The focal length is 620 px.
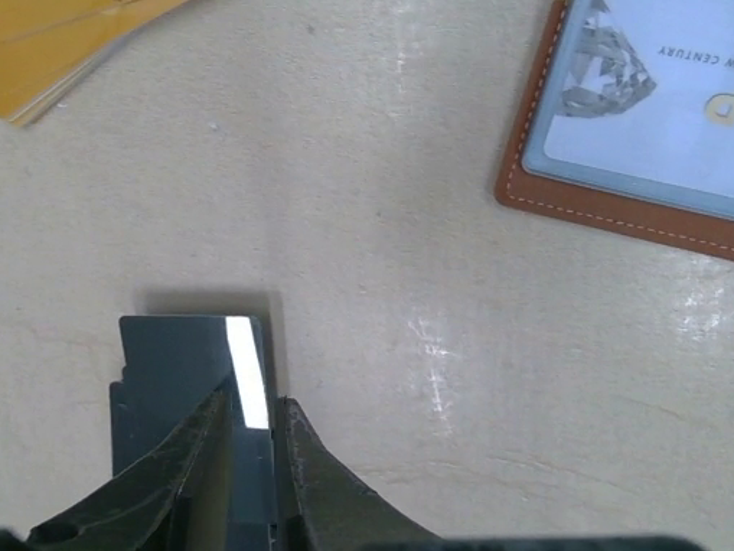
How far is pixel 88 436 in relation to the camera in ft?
0.81

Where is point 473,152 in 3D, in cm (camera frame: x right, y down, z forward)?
(3.2, -3.8, 20.0)

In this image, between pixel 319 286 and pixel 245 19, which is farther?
pixel 319 286

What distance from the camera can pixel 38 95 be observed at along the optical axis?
199mm

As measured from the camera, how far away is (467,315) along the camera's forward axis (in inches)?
8.44

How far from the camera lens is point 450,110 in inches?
7.74

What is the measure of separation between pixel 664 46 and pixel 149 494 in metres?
0.17

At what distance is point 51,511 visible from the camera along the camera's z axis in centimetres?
26.3

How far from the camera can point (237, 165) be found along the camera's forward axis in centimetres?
20.9

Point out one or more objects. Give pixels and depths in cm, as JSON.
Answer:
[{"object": "silvery VIP card", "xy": [701, 84], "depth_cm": 17.6}, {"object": "card holder", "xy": [672, 221], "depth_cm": 19.3}, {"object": "black card", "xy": [189, 358], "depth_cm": 21.6}]

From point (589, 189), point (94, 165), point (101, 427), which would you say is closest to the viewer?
point (589, 189)

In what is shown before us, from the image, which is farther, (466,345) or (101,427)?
(101,427)

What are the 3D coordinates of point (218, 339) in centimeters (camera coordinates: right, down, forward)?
(-5.3, 2.3, 21.3)

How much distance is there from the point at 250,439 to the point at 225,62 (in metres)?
0.13

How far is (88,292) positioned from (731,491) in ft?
0.79

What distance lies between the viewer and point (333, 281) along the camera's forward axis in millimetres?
216

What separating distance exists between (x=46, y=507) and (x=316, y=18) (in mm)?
238

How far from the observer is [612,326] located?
0.21 meters
